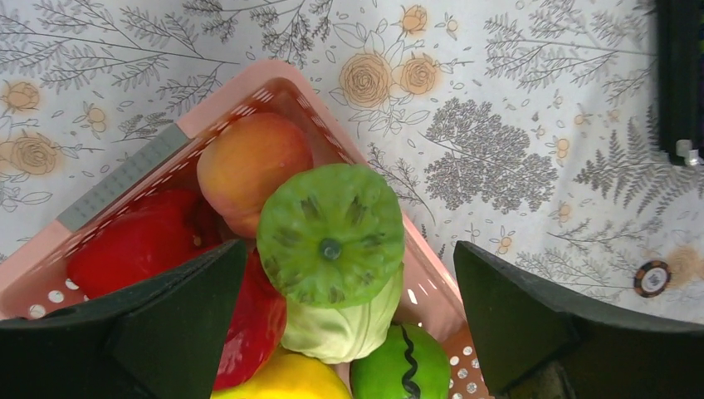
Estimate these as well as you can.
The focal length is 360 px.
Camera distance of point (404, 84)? 27.1 cm
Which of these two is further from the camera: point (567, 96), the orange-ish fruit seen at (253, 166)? Point (567, 96)
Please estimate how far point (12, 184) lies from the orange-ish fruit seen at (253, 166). 19.5 cm
